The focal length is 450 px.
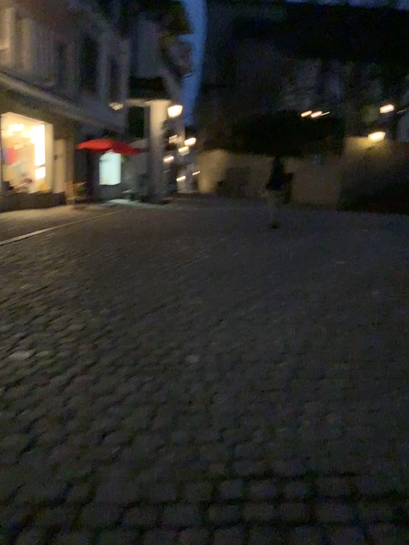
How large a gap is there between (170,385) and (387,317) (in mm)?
2093

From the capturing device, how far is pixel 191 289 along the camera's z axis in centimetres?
471

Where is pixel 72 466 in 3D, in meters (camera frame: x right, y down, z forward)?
(-0.57, 0.87, 1.97)

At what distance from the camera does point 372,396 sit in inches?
99.2

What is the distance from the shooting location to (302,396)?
2.52 m

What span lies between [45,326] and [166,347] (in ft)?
3.75

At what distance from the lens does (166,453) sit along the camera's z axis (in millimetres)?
2045

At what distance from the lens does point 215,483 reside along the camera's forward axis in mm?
1850

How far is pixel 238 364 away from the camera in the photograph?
2.93m

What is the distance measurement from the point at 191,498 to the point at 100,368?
132 cm

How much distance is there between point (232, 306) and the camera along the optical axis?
13.5 ft

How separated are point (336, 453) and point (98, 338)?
1.99m

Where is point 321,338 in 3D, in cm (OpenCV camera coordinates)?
(87, 53, 335)

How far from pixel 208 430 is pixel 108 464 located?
50 cm

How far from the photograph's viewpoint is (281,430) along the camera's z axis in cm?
220

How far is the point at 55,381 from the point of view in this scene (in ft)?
9.02

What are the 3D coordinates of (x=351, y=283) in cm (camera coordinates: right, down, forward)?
(161, 18, 492)

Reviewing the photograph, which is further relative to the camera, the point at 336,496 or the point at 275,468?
the point at 275,468

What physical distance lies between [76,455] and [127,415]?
37cm
